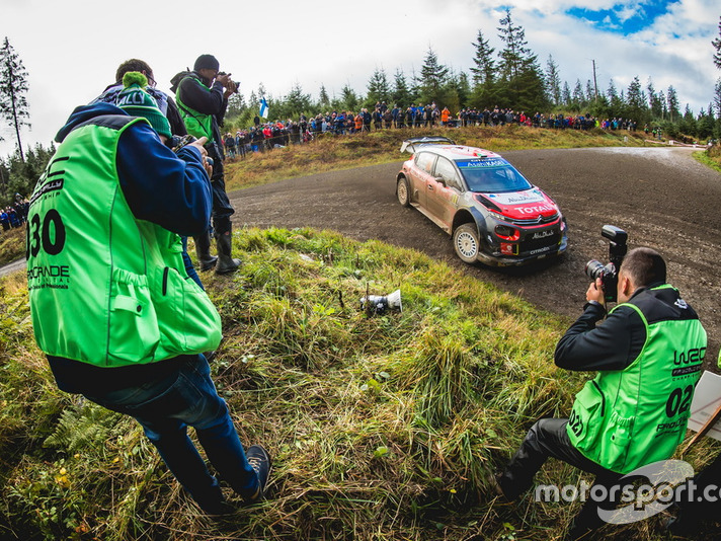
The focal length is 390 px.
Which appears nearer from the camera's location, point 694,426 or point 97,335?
point 97,335

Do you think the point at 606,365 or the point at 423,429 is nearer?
the point at 606,365

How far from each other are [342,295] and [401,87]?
92.3 ft

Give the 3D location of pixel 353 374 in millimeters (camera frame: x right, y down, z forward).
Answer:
(-55, 936, 3476)

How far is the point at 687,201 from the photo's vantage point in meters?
10.4

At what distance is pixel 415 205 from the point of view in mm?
9522

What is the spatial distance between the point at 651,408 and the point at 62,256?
2.85 metres

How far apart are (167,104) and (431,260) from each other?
4.99 meters

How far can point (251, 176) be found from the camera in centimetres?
1781

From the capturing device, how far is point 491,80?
112 ft

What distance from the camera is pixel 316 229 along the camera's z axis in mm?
8897

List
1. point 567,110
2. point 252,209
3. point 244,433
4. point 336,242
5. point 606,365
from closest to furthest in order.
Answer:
point 606,365, point 244,433, point 336,242, point 252,209, point 567,110

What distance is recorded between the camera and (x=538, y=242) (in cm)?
677

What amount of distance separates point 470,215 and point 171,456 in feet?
21.5

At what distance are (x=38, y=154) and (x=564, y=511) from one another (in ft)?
180

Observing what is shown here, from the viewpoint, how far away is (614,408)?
2.10 meters

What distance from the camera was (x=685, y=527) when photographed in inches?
102

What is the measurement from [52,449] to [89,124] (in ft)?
8.60

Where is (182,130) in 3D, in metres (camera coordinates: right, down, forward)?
(-1.69, -1.34, 3.74)

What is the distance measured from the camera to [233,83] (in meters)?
4.33

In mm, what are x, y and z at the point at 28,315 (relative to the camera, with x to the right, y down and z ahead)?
(-3794, 516, 4541)

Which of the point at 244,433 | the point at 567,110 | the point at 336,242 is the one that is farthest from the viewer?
the point at 567,110

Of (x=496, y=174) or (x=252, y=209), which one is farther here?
(x=252, y=209)
